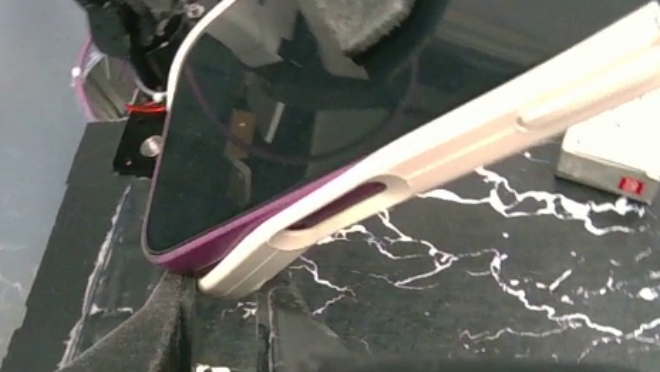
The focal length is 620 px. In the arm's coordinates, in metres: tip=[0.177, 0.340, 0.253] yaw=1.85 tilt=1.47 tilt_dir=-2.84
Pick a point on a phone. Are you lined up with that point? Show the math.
Phone: at (312, 134)
Spot straight below the gripper: (233, 274)
Offset right in the image ≈ 0.030 m
Offset up in the image ≈ -0.001 m
Image right, in the arm's axes = (cos(yaw), sin(yaw)) = (cos(1.85), sin(1.85)) = (-0.276, 0.961)
Image up, in the arm's axes = (-sin(yaw), cos(yaw)) = (-0.961, -0.276)
Move = offset right × image right + offset up × image up = 0.030 × (-0.276, 0.961) + (-0.001) × (-0.961, -0.276) = (-0.007, 0.029) m
New position = tip + move = (0.177, 0.340) + (-0.007, 0.029) = (0.170, 0.369) m
Length of the move = √((-0.007)² + 0.029²) = 0.030 m
Lined up (within 0.02 m)? 0.030 ≥ 0.02, so no
